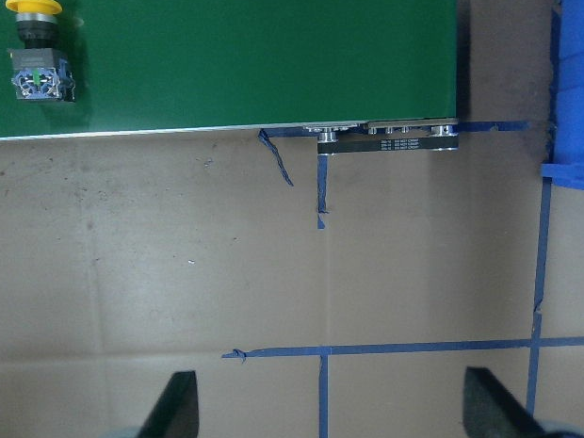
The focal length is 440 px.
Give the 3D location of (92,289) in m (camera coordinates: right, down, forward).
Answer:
(-0.214, 0.076, 0.472)

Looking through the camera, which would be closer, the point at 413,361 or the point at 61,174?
the point at 61,174

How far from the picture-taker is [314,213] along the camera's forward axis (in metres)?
0.461

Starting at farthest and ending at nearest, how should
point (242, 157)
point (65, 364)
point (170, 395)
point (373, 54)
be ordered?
point (65, 364) > point (242, 157) > point (373, 54) > point (170, 395)

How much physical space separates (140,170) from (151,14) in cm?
15.3

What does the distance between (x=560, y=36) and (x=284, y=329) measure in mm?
411

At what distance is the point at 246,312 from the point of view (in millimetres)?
477

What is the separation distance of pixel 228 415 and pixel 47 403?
0.667 feet

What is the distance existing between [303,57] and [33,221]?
325 mm

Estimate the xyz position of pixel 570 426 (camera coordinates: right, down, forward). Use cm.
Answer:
(32.5, 24.2, 50.3)

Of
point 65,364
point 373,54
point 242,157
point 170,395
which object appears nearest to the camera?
point 170,395

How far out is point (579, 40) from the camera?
0.401 meters

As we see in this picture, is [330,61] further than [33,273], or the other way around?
[33,273]

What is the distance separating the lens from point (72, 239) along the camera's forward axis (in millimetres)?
463

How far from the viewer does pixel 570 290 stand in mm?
478

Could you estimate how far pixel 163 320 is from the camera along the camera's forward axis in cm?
47.8

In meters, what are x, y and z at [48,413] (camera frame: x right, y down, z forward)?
(-0.275, 0.220, 0.493)

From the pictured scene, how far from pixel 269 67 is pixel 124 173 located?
192 millimetres

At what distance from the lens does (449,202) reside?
0.461 meters

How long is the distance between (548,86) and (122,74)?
1.349 ft

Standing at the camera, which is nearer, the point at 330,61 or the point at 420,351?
the point at 330,61

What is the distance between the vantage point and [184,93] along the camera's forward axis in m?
0.374

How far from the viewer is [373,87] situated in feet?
1.226
